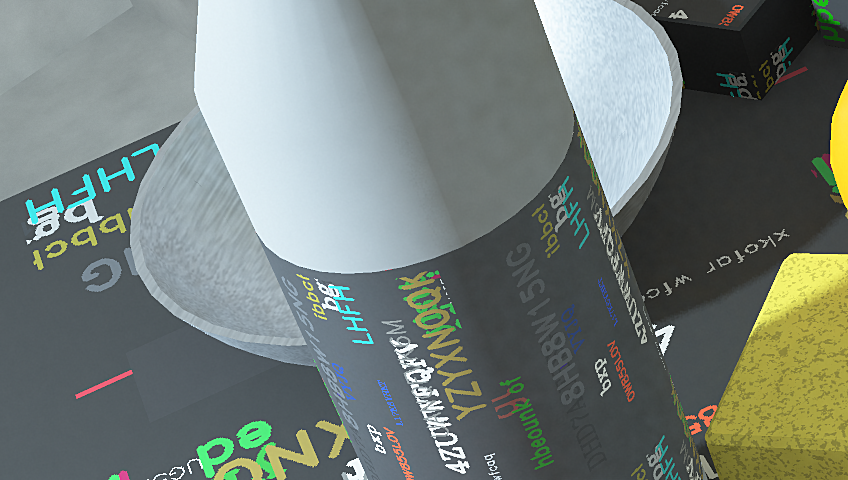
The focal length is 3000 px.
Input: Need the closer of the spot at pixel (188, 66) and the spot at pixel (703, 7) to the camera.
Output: the spot at pixel (703, 7)
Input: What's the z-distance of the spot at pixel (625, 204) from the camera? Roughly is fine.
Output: 81 cm
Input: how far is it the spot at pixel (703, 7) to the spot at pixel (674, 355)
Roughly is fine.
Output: 13 cm
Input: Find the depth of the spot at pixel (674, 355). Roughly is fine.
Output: 83 cm
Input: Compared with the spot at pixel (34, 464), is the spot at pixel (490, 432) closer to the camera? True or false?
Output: true
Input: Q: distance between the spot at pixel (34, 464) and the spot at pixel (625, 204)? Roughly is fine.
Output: 20 cm
